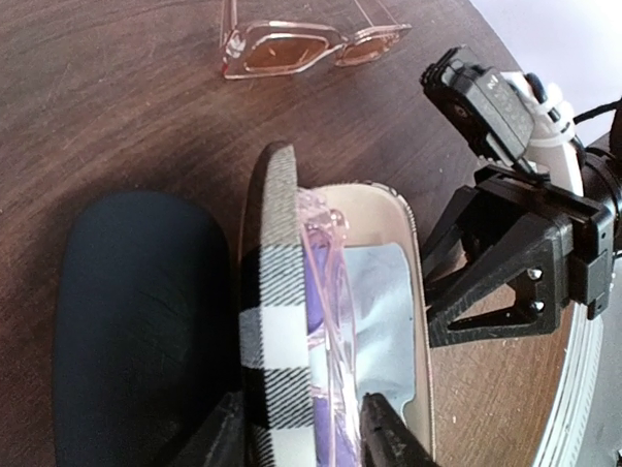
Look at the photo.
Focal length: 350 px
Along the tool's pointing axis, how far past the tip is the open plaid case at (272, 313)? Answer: 0.006m
